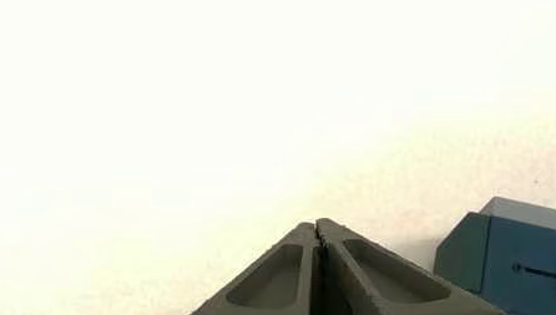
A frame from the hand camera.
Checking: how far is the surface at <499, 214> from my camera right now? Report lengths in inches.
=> 10.2 in.
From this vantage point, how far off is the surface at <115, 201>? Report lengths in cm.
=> 37.0 cm.
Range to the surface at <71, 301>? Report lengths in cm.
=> 34.6 cm.
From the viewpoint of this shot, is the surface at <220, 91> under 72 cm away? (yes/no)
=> Yes.
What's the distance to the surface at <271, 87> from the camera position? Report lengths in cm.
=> 39.5 cm.
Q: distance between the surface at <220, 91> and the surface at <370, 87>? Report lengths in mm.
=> 110 mm.
